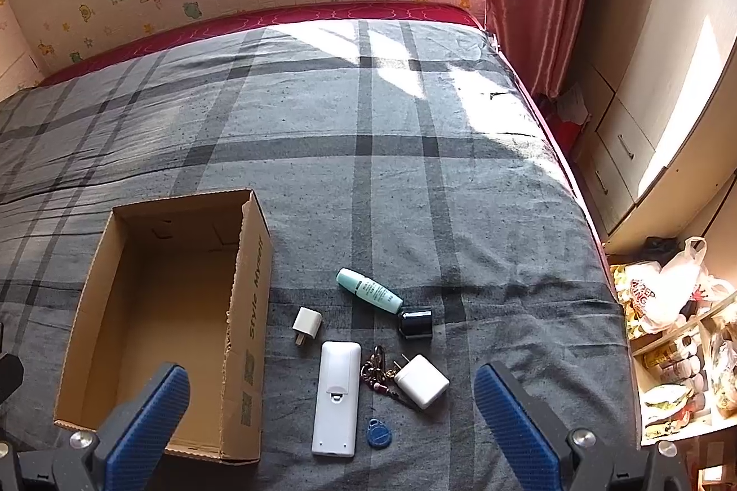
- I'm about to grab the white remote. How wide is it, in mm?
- The breadth of the white remote is about 46 mm.
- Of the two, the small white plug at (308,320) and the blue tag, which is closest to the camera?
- Looking at the small white plug at (308,320) and the blue tag, the camera sits closer to the blue tag.
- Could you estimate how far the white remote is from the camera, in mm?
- In this image, the depth of the white remote is roughly 385 mm.
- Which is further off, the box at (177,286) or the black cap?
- Of the box at (177,286) and the black cap, the camera is farther from the box.
